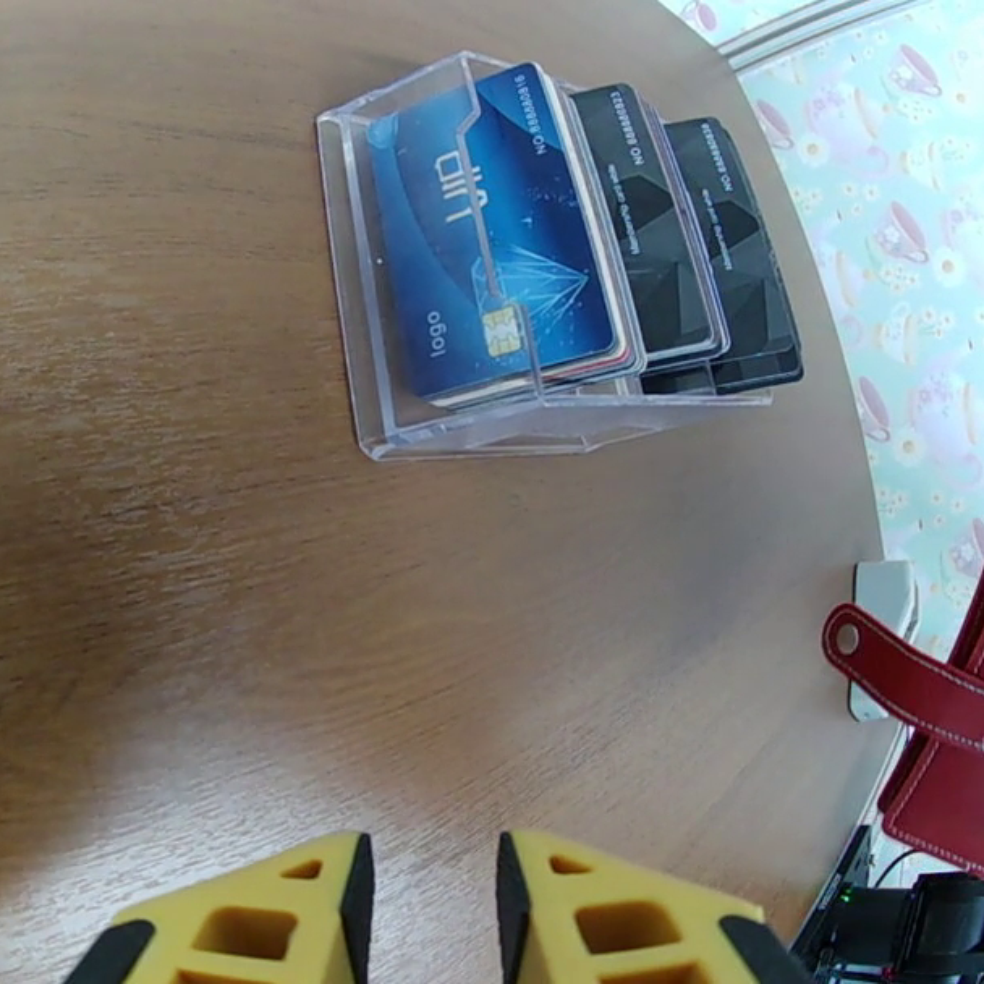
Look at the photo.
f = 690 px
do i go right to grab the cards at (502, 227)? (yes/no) Yes.
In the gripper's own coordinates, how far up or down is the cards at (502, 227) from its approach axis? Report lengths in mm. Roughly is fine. Up 74 mm.
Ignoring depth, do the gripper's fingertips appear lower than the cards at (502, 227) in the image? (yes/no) Yes.
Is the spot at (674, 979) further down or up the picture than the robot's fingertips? Down.
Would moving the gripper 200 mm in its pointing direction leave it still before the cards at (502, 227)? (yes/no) No.
